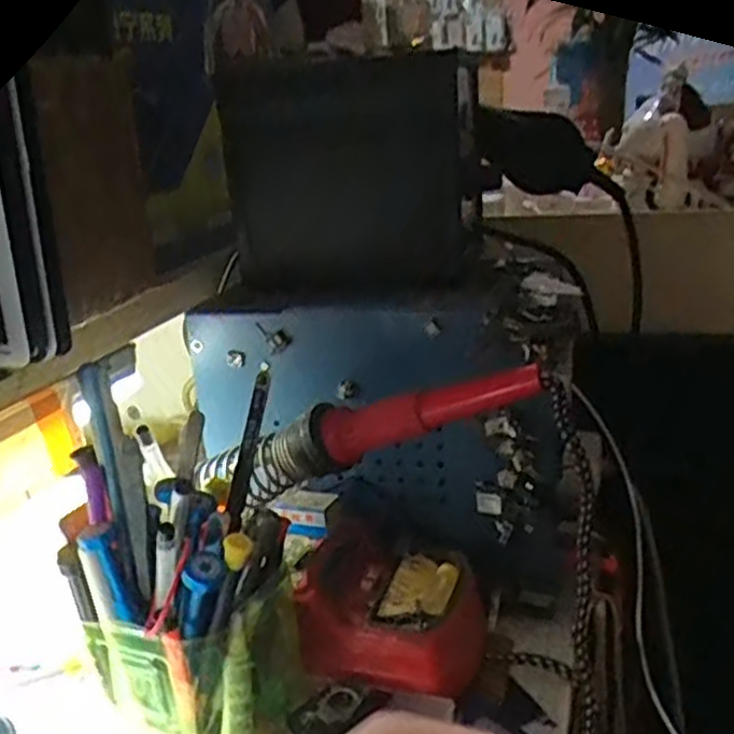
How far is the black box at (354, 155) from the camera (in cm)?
46.7
